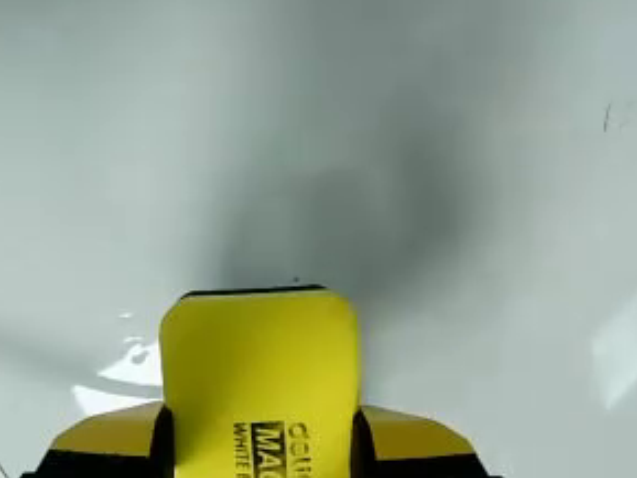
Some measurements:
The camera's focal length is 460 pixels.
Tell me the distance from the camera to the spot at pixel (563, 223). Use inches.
It's 7.5 in away.
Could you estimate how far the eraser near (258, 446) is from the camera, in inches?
Estimated at 4.2 in.
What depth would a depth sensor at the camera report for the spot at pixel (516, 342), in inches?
Roughly 7.5 in from the viewpoint.
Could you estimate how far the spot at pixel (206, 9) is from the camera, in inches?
6.5 in.
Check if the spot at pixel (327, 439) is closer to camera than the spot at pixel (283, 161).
yes
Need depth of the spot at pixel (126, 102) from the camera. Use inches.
Roughly 6.3 in.
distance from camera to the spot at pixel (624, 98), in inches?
I'd say 7.7 in.
